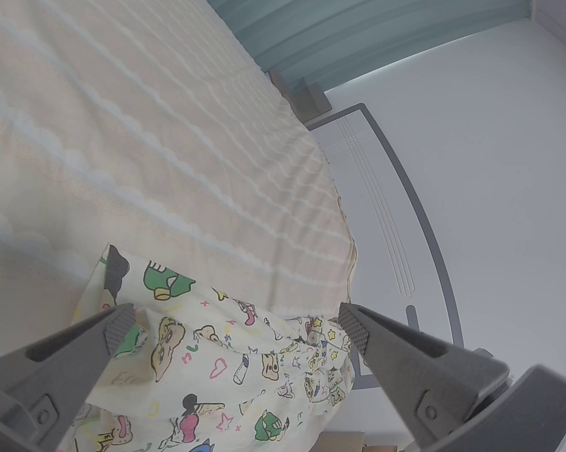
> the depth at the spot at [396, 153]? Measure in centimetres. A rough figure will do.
111
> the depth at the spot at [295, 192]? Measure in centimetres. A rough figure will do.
62
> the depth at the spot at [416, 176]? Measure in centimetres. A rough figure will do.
103
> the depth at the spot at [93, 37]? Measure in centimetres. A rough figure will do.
13
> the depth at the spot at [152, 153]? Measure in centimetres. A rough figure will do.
20
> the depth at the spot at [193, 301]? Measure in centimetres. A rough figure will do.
19
